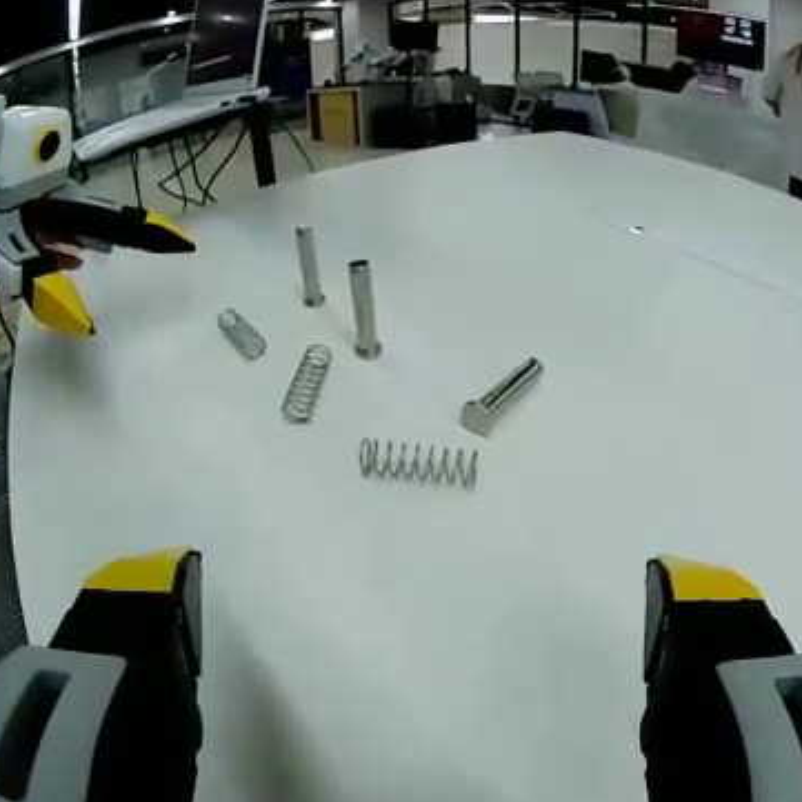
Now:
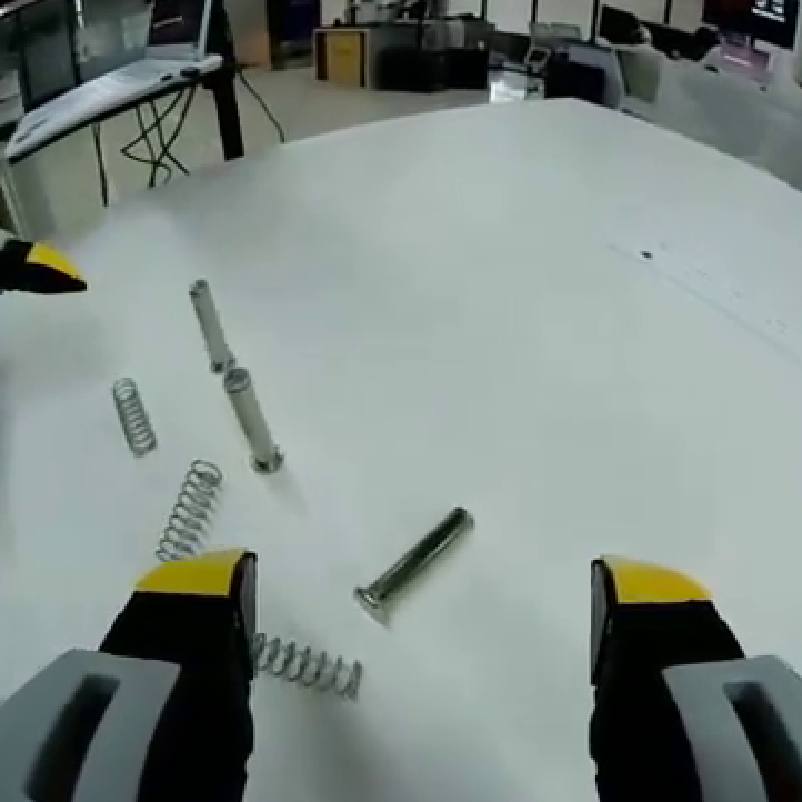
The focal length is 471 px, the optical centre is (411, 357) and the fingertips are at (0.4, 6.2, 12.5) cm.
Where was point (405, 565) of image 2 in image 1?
[502, 388]
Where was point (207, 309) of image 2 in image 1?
[308, 249]
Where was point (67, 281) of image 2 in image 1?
[179, 242]
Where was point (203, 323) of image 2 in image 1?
[303, 261]
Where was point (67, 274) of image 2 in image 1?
[181, 236]
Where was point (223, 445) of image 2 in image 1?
[326, 345]
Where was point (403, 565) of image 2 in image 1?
[497, 389]
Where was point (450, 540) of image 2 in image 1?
[529, 376]
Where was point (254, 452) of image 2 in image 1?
[359, 340]
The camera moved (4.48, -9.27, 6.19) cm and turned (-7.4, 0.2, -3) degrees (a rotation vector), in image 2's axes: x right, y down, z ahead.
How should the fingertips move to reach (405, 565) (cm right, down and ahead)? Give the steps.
In image 1: (502, 388)
Lens distortion: small
Without the rotation = (502, 388) rotated by (7.4, -0.2, 3) degrees = (500, 332)
Disparity in y = 332 - 565 = -233 px
Pixels from centre = 332 - 357 = -25 px
Depth = (focal length · move down - pixels from centre · move ahead) / disparity = (471 · (-9.27) - (-25) · 6.19) / (-233) = (-4366.17 - (-154.75)) / (-233) = -4211.42 / (-233) = 18.1 cm
Right of the camera ≈ -0.3 cm
Down from the camera ≈ 8.6 cm
Offset = (right, down, depth) - fingertips = (-0.3, 8.6, 18.1) - (0.4, 6.2, 12.5) = (-0.7, 2.4, 5.6) cm
Between the fingers? no
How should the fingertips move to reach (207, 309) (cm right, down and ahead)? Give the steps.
In image 1: (308, 249)
Lens distortion: small
Without the rotation = (308, 249) rotated by (7.4, -0.2, 3) degrees = (310, 177)
Disparity in y = 177 - 309 = -132 px
Pixels from centre = 177 - 357 = -180 px
Depth = (focal length · move down - pixels from centre · move ahead) / disparity = (471 · (-9.27) - (-180) · 6.19) / (-132) = (-4366.17 - (-1114.2)) / (-132) = -3251.97 / (-132) = 24.6 cm
Right of the camera ≈ -11.5 cm
Down from the camera ≈ -2.7 cm
Offset = (right, down, depth) - fingertips = (-11.5, -2.7, 24.6) - (0.4, 6.2, 12.5) = (-11.9, -8.9, 12.1) cm
Between the fingers? no
